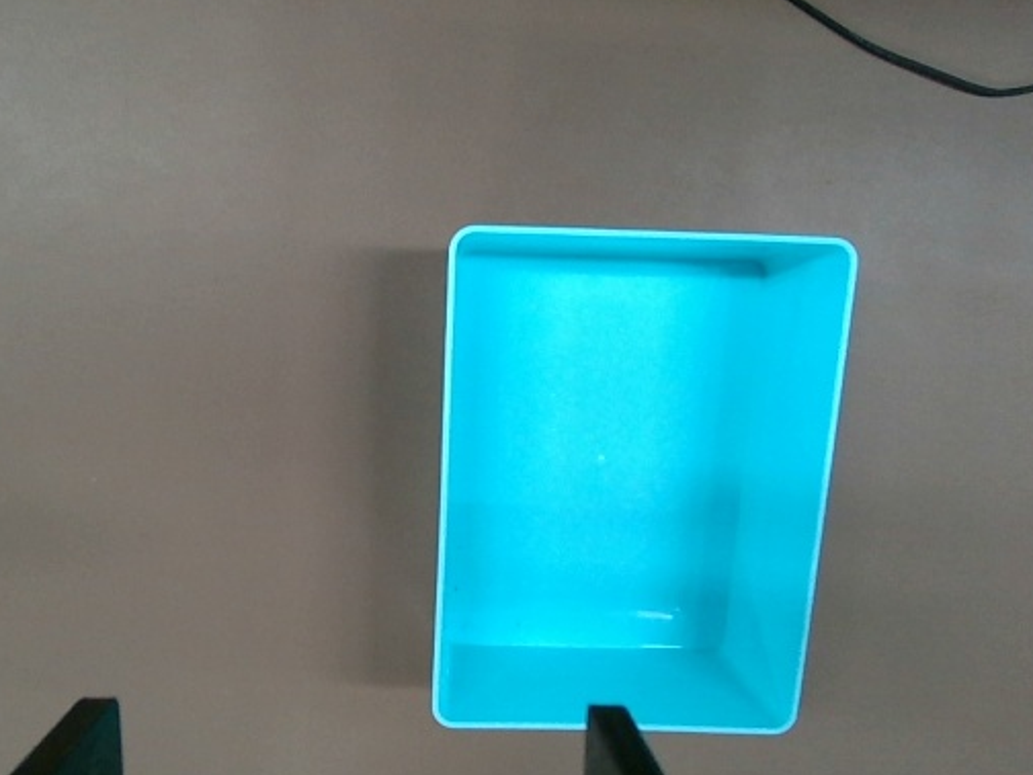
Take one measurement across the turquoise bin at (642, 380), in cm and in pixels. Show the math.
Actual span ~ 25.2 cm
Edges: (443, 474), (826, 488)
Span in the image = sqrt((826 - 443)**2 + (488 - 474)**2) = 383 px
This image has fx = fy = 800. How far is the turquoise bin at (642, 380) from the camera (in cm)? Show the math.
Depth = focal length * actual span / span in the image = 800 * 25.2 / 383 = 52.6 cm
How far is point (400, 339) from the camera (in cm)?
56.6
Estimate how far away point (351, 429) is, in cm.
57.7
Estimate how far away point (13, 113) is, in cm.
53.6
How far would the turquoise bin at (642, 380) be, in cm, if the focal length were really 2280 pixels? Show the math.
Depth = focal length * actual span / span in the image = 2280 * 25.2 / 383 = 150.0 cm
